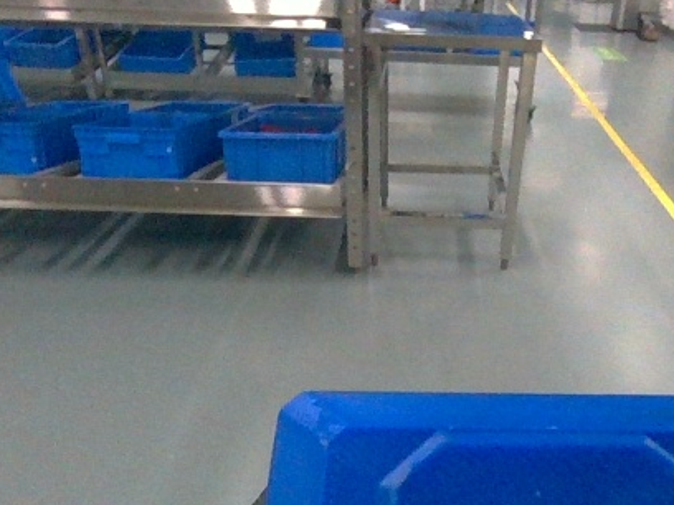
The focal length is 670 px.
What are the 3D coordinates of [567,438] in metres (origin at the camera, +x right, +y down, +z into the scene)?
(0.022, 0.018, 0.061)

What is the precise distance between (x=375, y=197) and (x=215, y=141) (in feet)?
2.057

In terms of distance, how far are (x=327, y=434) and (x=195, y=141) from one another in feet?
7.724

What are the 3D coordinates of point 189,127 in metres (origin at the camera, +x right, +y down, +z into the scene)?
(-0.468, -0.395, 2.275)

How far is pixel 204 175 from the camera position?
223.9cm

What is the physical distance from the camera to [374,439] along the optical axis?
62mm

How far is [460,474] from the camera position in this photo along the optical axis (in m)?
0.060

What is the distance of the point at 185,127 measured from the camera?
224.3 centimetres

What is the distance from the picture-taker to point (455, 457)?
0.060 m

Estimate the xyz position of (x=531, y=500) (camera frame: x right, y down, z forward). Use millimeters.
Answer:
(18, 23, 59)

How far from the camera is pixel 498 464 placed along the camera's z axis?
2.36 inches

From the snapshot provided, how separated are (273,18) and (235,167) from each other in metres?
0.467

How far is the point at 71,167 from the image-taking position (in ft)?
7.710

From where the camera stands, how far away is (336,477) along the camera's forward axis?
0.061 m

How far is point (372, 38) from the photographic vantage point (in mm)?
2086

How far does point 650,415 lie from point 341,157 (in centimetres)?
220.5

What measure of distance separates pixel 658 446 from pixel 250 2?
1971mm
